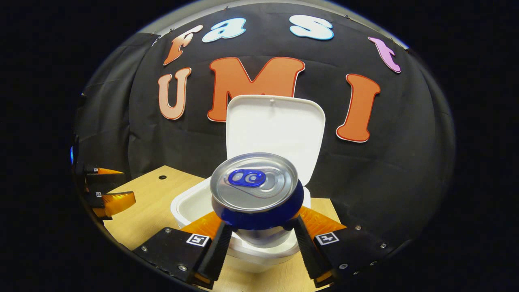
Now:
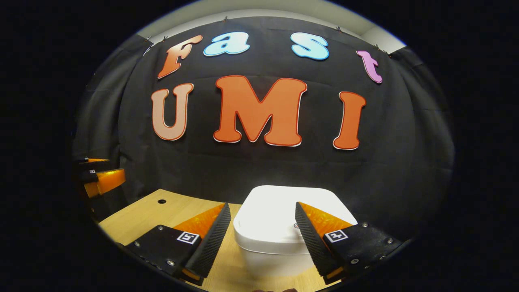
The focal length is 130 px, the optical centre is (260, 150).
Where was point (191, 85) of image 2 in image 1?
[189, 69]
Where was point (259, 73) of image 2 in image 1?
[252, 54]
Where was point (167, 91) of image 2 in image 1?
[170, 75]
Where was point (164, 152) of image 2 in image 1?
[168, 130]
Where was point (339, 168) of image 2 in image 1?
[341, 162]
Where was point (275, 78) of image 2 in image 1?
[269, 58]
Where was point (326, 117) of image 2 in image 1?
[329, 100]
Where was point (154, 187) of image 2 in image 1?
[159, 163]
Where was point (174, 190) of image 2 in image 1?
[176, 166]
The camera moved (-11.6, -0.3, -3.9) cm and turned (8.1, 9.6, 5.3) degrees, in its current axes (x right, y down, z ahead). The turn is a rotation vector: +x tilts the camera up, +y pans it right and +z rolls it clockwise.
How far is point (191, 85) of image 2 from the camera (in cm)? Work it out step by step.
Match in image 1: (189, 69)
Lens distortion: too large to triangulate
Depth ≈ 43.9 cm
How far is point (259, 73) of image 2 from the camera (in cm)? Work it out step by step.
Match in image 1: (252, 54)
Lens distortion: too large to triangulate
Depth ≈ 42.0 cm
